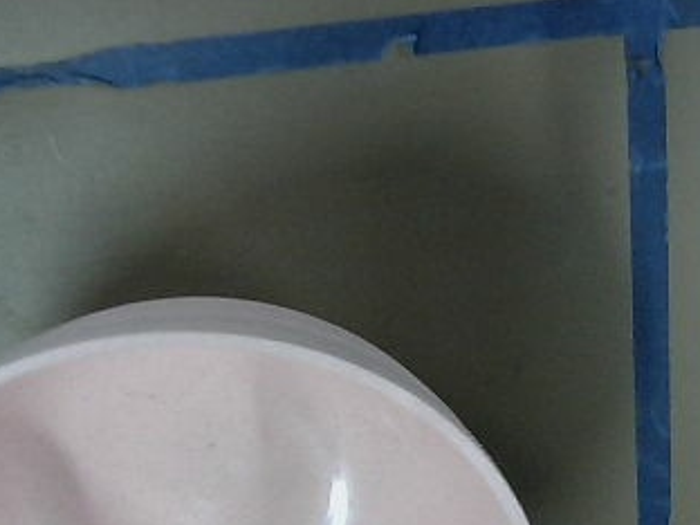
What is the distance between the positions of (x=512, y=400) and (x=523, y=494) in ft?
0.090

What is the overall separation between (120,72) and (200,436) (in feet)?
0.281

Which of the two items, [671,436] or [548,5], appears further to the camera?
[671,436]

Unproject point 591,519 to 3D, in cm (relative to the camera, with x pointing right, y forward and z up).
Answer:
(6.3, 26.7, -6.7)

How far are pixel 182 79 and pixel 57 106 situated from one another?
27 millimetres

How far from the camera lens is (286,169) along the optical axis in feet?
0.765

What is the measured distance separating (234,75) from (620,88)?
8.5 centimetres

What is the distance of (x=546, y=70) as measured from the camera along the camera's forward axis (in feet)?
0.744

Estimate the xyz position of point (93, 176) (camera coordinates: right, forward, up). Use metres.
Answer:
(-0.055, 0.233, 0.019)

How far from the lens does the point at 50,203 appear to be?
235 mm

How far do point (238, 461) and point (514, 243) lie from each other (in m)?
0.084

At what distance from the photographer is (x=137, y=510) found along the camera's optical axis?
258 mm

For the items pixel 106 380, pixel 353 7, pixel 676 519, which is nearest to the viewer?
pixel 353 7

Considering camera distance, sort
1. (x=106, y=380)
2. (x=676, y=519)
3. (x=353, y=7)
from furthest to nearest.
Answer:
1. (x=676, y=519)
2. (x=106, y=380)
3. (x=353, y=7)

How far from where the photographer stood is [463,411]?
25.5cm

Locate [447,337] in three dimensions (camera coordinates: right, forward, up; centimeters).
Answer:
(2.3, 24.8, -1.8)

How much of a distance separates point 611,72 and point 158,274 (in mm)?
112

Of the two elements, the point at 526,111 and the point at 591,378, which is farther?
the point at 591,378

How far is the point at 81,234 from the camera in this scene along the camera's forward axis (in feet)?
0.780

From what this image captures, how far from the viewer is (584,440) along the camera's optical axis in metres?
0.259

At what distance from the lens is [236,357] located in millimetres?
243

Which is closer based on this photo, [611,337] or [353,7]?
[353,7]

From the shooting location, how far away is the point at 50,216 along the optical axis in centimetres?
23.6
